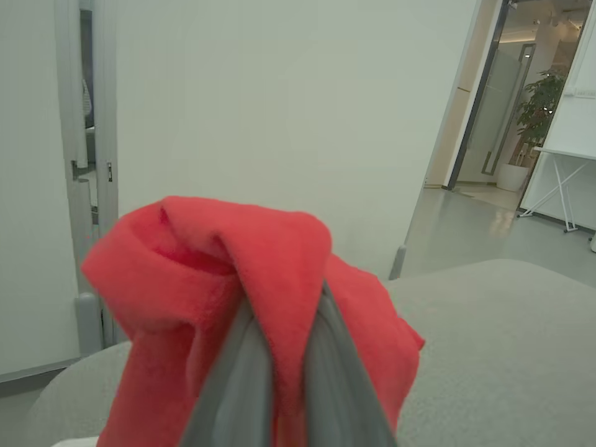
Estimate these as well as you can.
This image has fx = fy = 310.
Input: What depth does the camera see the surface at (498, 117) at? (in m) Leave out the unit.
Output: 3.860
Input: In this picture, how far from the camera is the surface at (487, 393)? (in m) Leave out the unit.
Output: 0.333
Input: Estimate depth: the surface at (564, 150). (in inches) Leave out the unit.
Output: 105.9
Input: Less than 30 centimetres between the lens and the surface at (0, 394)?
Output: no
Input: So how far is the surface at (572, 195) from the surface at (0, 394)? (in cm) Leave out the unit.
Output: 373.7
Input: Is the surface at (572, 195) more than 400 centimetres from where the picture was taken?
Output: no
